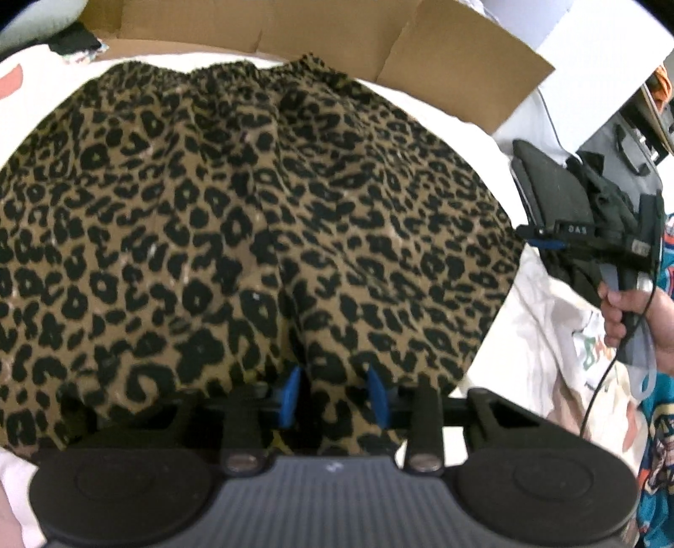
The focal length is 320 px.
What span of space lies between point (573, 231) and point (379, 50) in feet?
1.22

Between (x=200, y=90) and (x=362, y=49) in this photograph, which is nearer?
(x=200, y=90)

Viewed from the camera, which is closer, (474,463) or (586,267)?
(474,463)

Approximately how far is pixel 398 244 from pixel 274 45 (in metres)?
0.40

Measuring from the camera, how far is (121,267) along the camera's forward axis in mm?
158

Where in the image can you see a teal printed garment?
(657, 422)

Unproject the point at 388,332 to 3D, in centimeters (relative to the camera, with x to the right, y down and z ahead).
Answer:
(3.0, 2.3, 18.6)

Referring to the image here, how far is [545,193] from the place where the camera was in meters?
0.38

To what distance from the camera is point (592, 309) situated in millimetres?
338

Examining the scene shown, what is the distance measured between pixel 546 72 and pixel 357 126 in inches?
13.29

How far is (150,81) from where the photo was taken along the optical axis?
0.22 m

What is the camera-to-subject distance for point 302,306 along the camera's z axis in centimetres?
17.2

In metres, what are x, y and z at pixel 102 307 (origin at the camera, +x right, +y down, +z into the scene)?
(-0.140, 0.008, 0.146)

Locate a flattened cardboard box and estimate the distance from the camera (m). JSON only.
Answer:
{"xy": [421, 55], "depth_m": 0.350}

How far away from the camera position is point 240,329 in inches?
6.32

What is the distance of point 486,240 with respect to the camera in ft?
0.96

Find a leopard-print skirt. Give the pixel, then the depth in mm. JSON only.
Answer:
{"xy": [261, 219], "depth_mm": 190}

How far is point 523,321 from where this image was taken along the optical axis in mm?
273

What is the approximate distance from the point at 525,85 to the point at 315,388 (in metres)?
0.52

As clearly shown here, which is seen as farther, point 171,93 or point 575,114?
point 575,114
